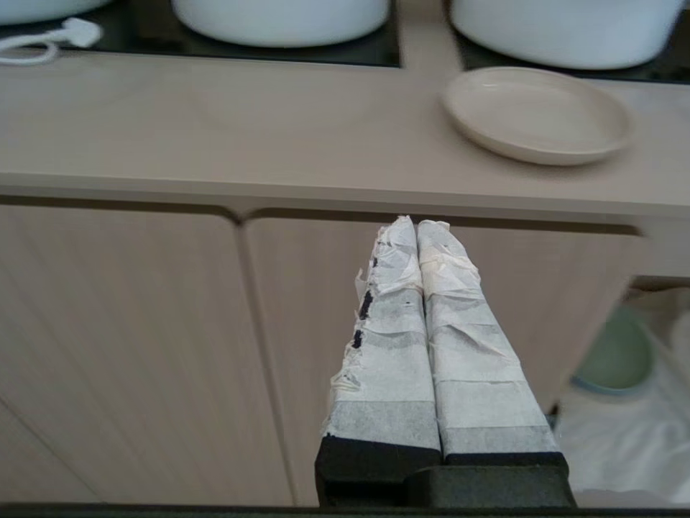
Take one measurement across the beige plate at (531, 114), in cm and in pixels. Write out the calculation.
Actual size ≈ 19.4 cm
Edge pixels: (443, 99), (631, 133)
Size in the image = √((631 − 443)² + (133 − 99)²) = 191 px
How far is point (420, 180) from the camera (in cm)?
43.7
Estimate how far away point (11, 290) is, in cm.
51.6
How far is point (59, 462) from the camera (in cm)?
84.3
